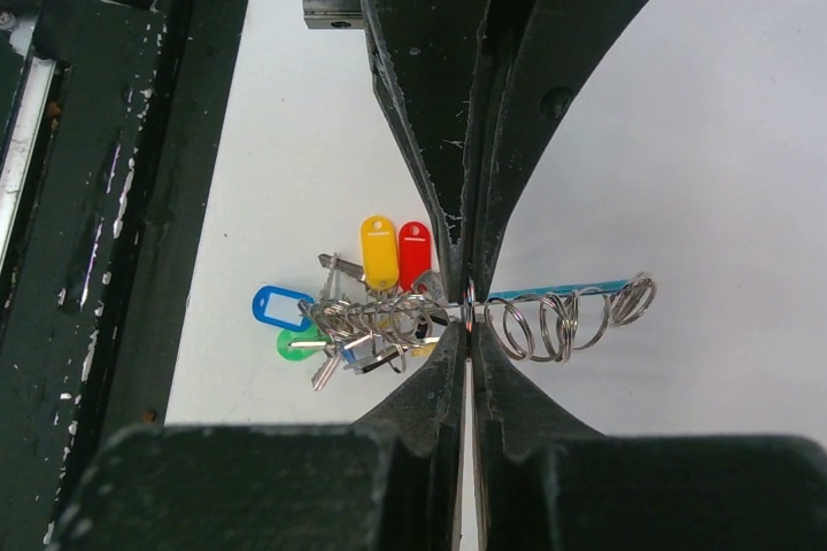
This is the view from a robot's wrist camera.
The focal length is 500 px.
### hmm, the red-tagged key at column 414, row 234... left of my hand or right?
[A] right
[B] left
B

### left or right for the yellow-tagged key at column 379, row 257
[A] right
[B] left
B

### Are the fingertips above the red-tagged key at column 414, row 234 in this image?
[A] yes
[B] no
B

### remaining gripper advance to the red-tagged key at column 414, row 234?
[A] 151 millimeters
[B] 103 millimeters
A

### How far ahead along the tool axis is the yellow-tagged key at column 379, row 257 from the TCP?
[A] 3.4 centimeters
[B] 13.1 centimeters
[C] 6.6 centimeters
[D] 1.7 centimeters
B

